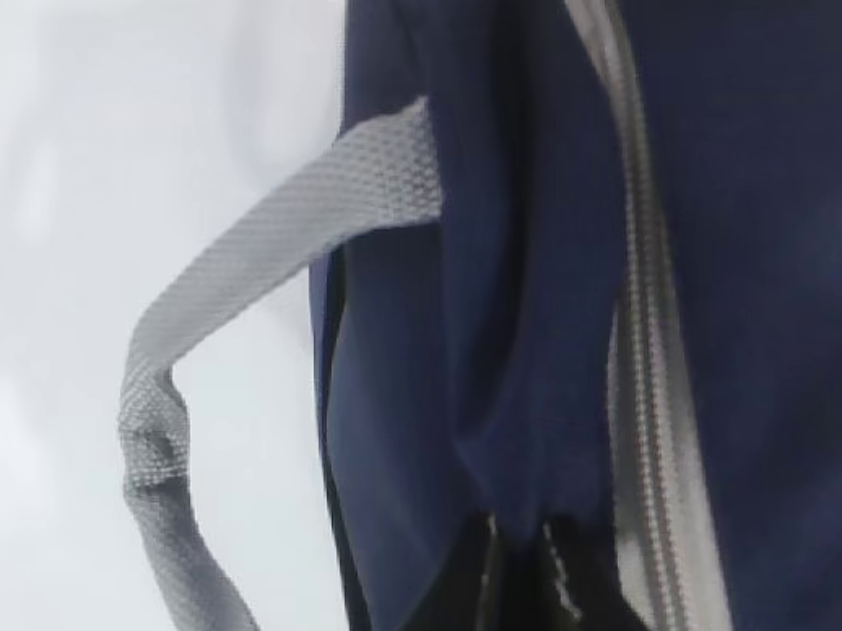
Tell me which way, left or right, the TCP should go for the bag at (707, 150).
right

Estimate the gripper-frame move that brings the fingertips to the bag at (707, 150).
Right: 1.5 in, up: 2.3 in and forward: 2.5 in.

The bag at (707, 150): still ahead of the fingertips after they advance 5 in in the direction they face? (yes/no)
No.

